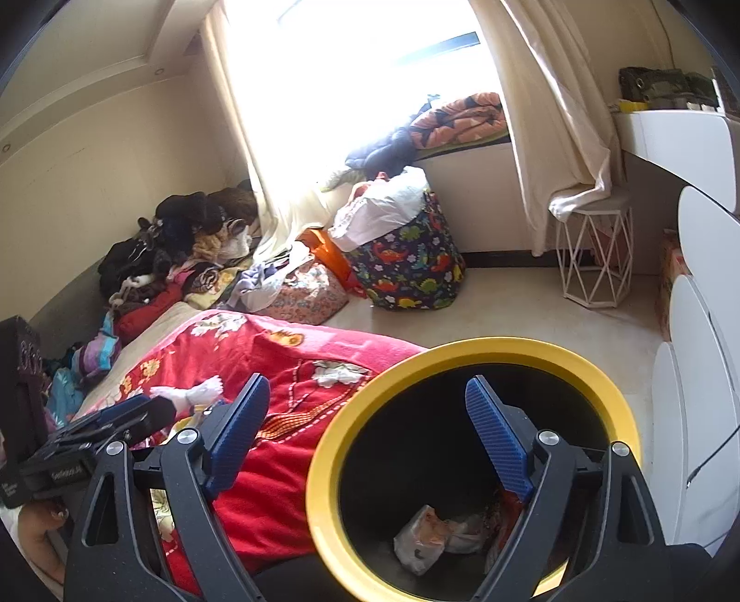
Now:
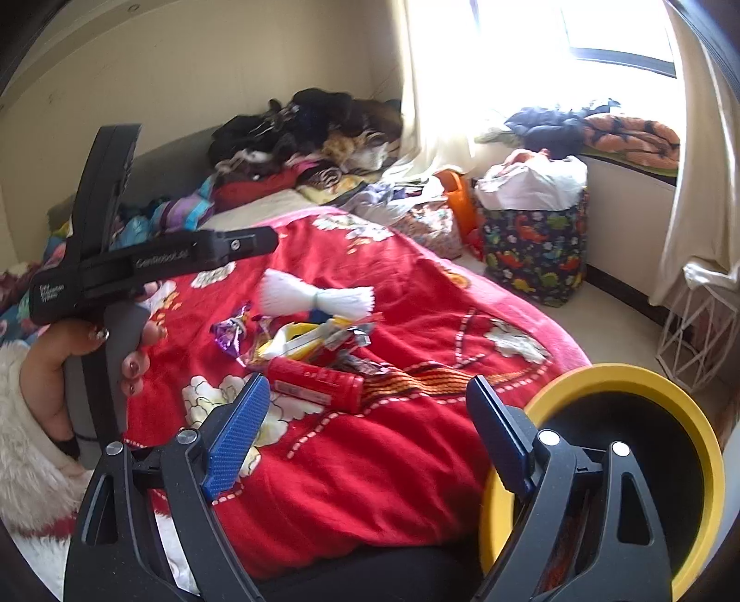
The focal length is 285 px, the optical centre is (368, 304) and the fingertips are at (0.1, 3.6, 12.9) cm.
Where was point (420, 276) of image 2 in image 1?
[257, 351]
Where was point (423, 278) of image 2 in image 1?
[260, 351]
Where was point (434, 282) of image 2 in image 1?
[268, 351]
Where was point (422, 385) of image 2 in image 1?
[266, 434]
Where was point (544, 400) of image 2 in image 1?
[345, 415]
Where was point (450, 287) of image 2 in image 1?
[281, 350]
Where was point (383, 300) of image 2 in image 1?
[238, 380]
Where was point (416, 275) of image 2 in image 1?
[254, 351]
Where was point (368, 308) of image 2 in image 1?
[217, 391]
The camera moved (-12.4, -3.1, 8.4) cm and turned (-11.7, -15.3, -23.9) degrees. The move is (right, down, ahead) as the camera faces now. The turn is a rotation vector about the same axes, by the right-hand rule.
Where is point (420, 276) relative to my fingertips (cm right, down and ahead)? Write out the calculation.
Same point in image 1: (257, 351)
Lens distortion: too large to triangulate
Estimated depth ≈ 36.8 cm
Right of the camera = (x - centre x) · depth / focal length = (420 - 368) · 36.8 / 285 = 6.7 cm
Down from the camera = (y - centre y) · depth / focal length = (276 - 304) · 36.8 / 285 = -3.6 cm
From the fingertips = (right, down, depth) - fingertips = (6.7, -3.6, 36.8) - (0.1, 3.6, 12.9) = (6.6, -7.2, 23.9) cm
Would the fingertips close on that exact spot? no
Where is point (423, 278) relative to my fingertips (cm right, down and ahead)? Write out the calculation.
Same point in image 1: (260, 351)
Lens distortion: too large to triangulate
Estimated depth ≈ 36.4 cm
Right of the camera ≈ 7.2 cm
Down from the camera ≈ -3.4 cm
From the fingertips = (right, down, depth) - fingertips = (7.2, -3.4, 36.4) - (0.1, 3.6, 12.9) = (7.1, -7.0, 23.5) cm
Would the fingertips close on that exact spot? no
